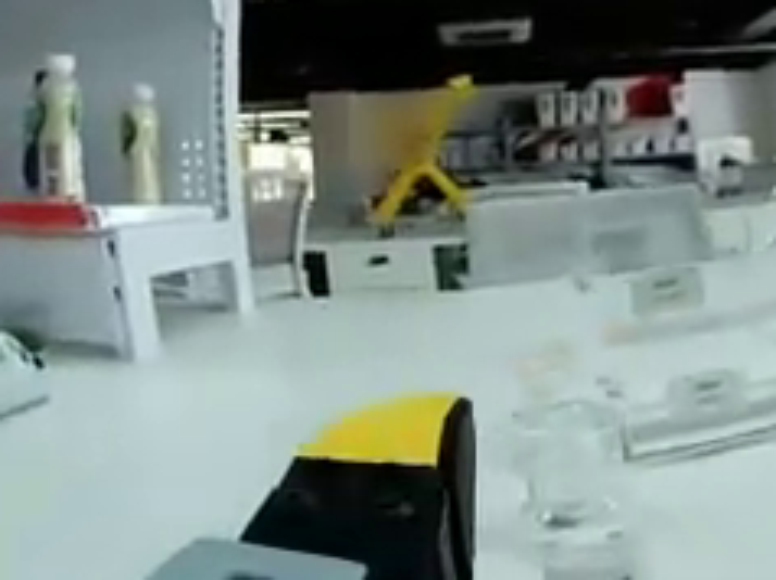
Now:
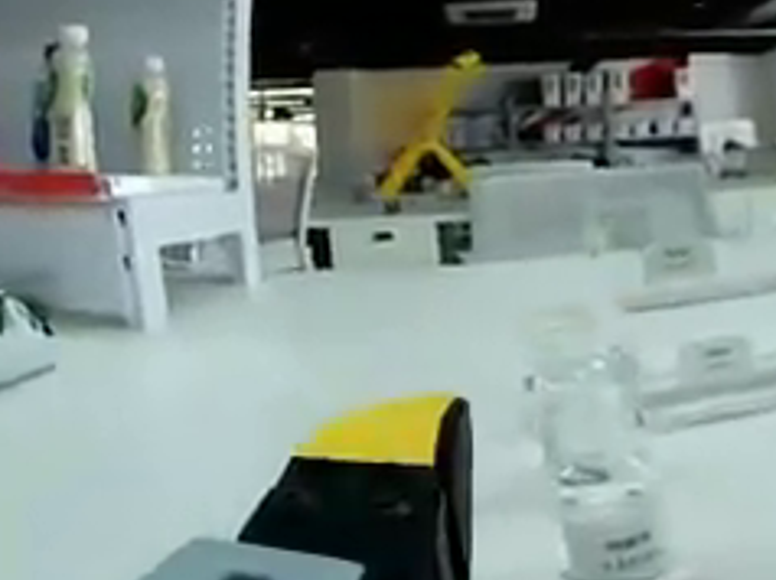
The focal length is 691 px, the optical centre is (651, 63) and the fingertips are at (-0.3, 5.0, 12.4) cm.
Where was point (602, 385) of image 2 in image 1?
[580, 430]
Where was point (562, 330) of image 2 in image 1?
[547, 370]
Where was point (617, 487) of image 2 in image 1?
[598, 530]
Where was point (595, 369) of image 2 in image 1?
[573, 414]
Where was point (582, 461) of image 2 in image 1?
[559, 508]
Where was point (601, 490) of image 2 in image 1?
[581, 533]
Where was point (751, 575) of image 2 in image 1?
out of view
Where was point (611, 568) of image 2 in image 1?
out of view
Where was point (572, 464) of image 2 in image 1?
[550, 510]
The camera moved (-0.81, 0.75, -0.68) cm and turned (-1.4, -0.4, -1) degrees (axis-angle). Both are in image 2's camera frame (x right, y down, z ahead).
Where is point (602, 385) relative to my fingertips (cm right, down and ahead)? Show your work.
Same point in image 1: (580, 430)
Lens distortion: too large to triangulate
Depth ≈ 22.2 cm
Right of the camera ≈ -1.7 cm
Down from the camera ≈ 11.2 cm
Offset = (right, down, depth) − fingertips = (-1.7, 11.2, 22.2) − (-0.3, 5.0, 12.4) = (-1.4, 6.2, 9.8) cm
Between the fingers? no
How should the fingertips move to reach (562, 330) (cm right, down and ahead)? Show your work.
Same point in image 1: (547, 370)
Lens distortion: too large to triangulate
Depth ≈ 32.0 cm
Right of the camera ≈ -4.4 cm
Down from the camera ≈ 13.1 cm
Offset = (right, down, depth) − fingertips = (-4.4, 13.1, 32.0) − (-0.3, 5.0, 12.4) = (-4.1, 8.1, 19.6) cm
Between the fingers? no
